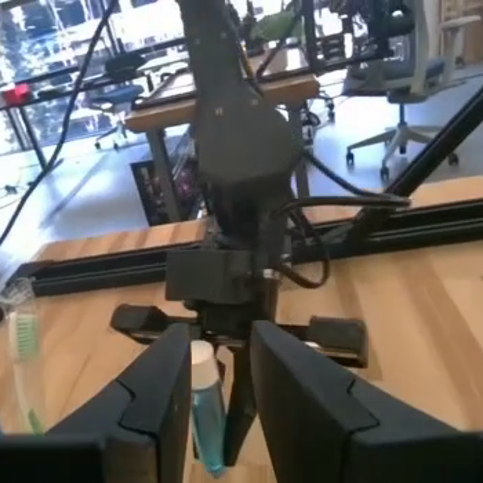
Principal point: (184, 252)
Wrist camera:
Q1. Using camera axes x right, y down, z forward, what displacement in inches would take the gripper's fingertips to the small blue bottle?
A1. (0.3, 3.3, 7.0)

